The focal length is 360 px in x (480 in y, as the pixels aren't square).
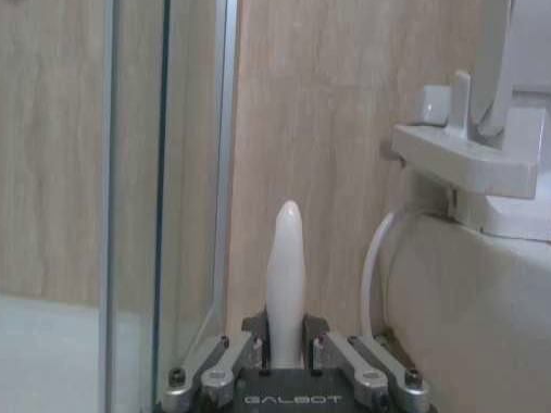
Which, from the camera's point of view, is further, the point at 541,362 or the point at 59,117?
the point at 59,117

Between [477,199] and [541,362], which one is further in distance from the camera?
[477,199]

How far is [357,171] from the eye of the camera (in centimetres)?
82.2

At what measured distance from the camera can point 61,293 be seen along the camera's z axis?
861mm

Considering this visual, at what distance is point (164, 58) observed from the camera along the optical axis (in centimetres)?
44.9

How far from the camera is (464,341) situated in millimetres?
460

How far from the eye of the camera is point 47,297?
86.5 centimetres

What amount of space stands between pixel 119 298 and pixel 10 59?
720mm

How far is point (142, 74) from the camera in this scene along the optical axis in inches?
16.74

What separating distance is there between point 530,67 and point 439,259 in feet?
0.734

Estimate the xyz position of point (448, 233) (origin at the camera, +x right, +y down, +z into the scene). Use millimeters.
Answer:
(247, 29, 508)

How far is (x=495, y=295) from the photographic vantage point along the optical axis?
1.341 feet

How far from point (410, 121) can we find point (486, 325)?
39.7 centimetres

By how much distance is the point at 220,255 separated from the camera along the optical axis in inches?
32.61

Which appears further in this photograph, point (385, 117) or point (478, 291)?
point (385, 117)

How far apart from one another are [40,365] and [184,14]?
0.632m

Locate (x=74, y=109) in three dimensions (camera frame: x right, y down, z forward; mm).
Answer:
(-485, -175, 842)

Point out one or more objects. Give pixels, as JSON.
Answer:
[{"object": "toilet brush", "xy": [286, 262]}]
